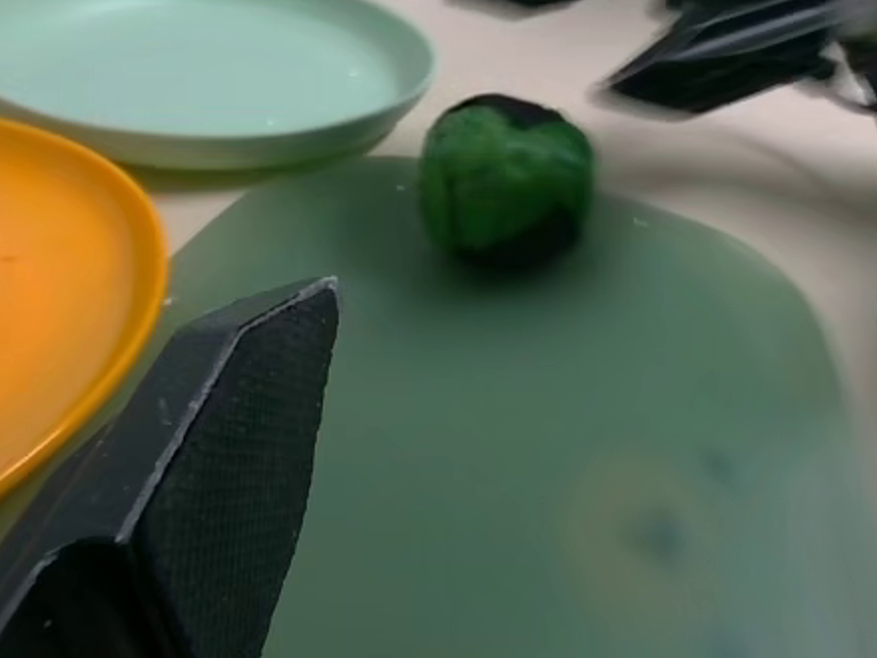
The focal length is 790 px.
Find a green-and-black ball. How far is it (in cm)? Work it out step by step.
Pixel: (505, 168)
Edges: (421, 163), (590, 205)
Apparent size = √((590 - 421)² + (205 - 163)²) = 174 px
Physical size ≈ 5.4 cm
Distance from the camera = focal length × physical size / apparent size = 790 × 5.4 / 174 = 24.5 cm
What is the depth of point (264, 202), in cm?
27.6
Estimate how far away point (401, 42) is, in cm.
38.9
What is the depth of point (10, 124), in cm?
25.6
